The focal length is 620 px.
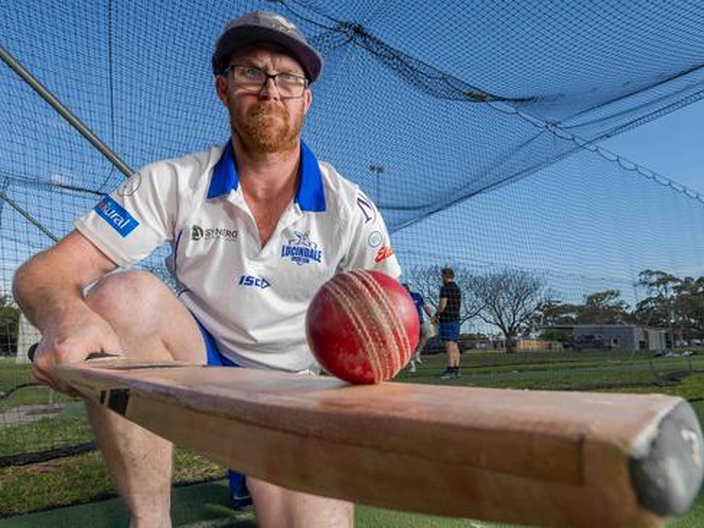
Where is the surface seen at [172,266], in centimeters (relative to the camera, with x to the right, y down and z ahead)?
(-70, 1, 244)

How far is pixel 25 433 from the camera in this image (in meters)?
5.50

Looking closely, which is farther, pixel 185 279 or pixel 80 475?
pixel 80 475

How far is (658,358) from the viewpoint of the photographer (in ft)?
52.1

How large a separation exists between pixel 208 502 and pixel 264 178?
1.60 metres

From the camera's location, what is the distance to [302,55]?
7.23ft

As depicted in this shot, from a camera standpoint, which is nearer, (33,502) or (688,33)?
(33,502)

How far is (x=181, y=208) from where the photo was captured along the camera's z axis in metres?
2.24

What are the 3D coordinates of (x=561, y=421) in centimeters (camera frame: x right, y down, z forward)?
(20, 15, 58)

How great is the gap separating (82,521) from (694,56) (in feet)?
27.3

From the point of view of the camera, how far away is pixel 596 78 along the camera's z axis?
27.2 feet

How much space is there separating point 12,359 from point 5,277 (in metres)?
1.80

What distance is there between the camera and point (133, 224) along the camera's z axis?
2.11 m

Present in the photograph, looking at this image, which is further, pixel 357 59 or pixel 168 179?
pixel 357 59

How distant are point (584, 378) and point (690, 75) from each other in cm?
467

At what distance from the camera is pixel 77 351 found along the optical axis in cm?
152

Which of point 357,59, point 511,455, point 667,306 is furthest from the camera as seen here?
point 667,306

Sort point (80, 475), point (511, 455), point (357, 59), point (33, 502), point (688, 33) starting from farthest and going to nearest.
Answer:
1. point (357, 59)
2. point (688, 33)
3. point (80, 475)
4. point (33, 502)
5. point (511, 455)

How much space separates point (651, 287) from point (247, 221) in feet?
41.2

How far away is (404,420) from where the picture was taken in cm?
69

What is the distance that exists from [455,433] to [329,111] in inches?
333

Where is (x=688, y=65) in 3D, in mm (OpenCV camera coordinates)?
(4339, -2556, 7812)

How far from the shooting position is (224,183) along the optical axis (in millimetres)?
2244
